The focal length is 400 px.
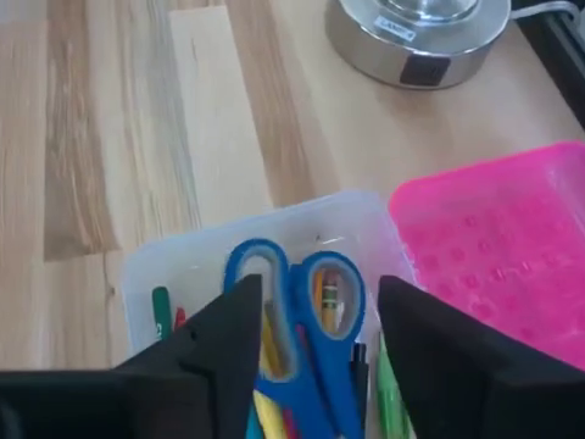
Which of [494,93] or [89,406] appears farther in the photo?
[494,93]

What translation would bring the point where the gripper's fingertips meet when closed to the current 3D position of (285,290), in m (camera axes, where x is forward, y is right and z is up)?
(0.079, -0.011, -0.015)

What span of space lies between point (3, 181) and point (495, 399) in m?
0.270

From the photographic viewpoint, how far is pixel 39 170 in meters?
0.235

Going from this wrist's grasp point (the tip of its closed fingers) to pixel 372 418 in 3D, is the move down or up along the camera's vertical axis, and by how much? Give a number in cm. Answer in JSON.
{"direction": "down", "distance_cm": 7.4}

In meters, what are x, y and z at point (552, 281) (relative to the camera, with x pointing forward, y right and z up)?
(0.228, 0.149, -0.035)

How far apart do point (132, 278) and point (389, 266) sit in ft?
0.449

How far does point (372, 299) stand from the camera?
8.15 inches

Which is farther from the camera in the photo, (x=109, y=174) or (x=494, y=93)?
(x=494, y=93)

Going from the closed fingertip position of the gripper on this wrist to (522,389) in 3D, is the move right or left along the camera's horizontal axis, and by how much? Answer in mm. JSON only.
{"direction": "right", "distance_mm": 22}

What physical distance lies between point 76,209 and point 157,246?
5.6 cm

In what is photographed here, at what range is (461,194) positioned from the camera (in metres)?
0.232

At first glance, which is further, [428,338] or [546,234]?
[546,234]

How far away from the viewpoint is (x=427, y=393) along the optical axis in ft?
0.256

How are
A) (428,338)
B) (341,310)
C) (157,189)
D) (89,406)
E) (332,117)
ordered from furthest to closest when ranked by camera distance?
1. (332,117)
2. (157,189)
3. (341,310)
4. (428,338)
5. (89,406)

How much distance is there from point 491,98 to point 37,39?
328 mm

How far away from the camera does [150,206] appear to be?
23.1cm

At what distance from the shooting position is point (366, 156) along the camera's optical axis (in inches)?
10.17

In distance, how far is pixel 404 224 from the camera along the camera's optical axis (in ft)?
0.761

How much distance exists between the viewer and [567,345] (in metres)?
0.213

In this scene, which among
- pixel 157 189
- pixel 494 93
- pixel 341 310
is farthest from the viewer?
pixel 494 93

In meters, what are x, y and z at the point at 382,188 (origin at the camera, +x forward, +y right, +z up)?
(0.250, 0.056, 0.019)

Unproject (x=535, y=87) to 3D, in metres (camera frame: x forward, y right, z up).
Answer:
(0.295, 0.180, 0.098)

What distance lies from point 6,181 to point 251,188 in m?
0.146

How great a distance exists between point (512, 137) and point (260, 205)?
7.15 inches

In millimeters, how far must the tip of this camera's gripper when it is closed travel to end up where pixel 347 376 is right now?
88

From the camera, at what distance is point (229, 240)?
0.719 feet
